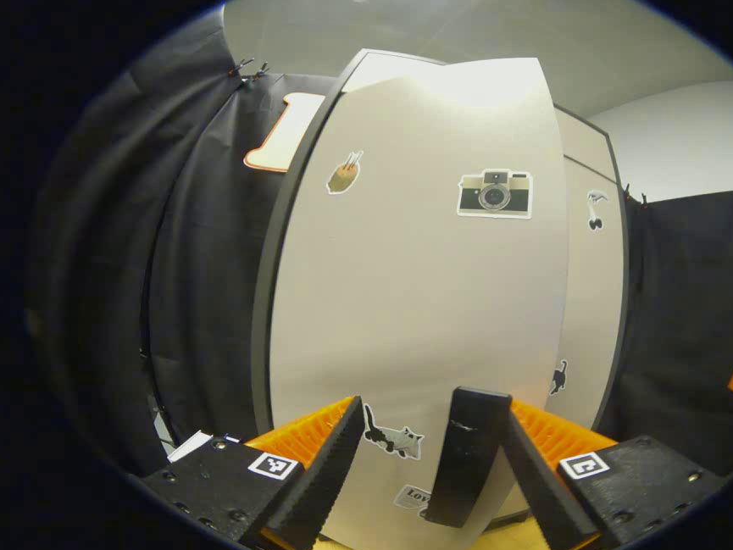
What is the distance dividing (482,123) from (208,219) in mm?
603

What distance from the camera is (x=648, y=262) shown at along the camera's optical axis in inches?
22.25

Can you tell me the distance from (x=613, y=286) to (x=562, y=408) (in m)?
0.220

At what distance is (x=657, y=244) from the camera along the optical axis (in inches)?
21.27

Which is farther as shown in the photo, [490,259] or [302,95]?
[302,95]

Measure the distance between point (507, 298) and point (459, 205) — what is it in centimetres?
7.3

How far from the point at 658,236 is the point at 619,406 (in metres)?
0.724

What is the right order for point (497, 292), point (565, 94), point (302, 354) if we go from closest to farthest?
point (497, 292), point (302, 354), point (565, 94)

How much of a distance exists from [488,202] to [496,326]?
0.086 metres

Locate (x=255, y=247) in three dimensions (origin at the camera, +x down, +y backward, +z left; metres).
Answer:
(-0.067, -0.567, 0.250)

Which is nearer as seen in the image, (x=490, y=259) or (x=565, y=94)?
(x=490, y=259)

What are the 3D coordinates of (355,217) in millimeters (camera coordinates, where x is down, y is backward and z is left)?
(-50, -206, 10)

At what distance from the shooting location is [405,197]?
18.3 cm

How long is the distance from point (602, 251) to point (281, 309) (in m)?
0.415

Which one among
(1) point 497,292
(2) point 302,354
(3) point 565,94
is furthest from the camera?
(3) point 565,94

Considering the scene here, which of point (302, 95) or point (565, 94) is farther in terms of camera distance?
point (565, 94)

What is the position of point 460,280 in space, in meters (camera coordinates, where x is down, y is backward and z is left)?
(0.003, -0.150, -0.054)

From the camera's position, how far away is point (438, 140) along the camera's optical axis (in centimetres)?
17.8

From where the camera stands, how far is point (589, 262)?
10.67 inches

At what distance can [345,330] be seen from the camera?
192mm

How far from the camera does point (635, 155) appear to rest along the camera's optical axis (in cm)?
99.7

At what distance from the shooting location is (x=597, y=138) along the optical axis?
1.027 feet

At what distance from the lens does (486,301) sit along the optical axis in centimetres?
13.9
